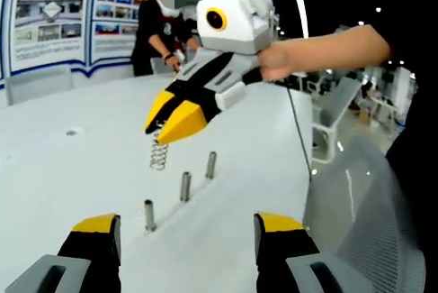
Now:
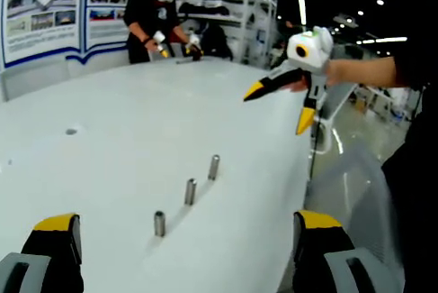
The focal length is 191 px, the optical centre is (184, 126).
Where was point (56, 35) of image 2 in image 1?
[62, 47]
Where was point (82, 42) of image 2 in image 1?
[87, 56]
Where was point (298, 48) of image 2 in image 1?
moved
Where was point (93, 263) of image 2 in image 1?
hidden
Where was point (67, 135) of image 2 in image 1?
[67, 136]
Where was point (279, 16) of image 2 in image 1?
[281, 31]
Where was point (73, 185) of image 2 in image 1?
[69, 179]
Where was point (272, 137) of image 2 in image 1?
[272, 141]
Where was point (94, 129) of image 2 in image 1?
[95, 131]
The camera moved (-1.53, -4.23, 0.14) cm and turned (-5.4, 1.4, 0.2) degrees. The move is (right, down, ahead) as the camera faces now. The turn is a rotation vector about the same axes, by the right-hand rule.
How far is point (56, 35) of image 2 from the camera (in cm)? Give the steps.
Match in image 1: (62, 47)
Lens distortion: too large to triangulate
Depth by eye: about 157.3 cm
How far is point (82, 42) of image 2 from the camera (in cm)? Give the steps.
Match in image 1: (87, 56)
Lens distortion: too large to triangulate
Depth by eye: about 188.8 cm
